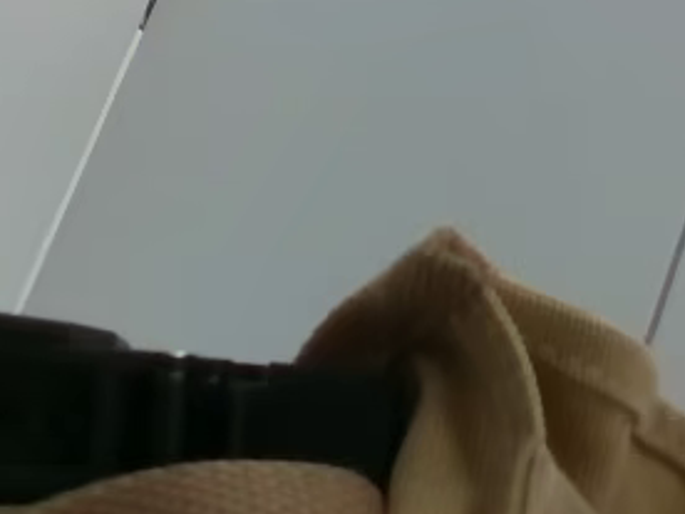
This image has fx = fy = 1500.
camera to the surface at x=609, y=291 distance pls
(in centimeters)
About 66.8 cm.

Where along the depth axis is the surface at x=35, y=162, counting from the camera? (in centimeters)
It's roughly 88.2 cm from the lens.

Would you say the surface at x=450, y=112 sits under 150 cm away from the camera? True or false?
True.

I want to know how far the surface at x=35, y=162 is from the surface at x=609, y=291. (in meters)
My estimate is 0.373 m.

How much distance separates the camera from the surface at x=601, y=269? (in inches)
26.5 in.

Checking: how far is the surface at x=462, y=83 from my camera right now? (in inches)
29.8 in or so.

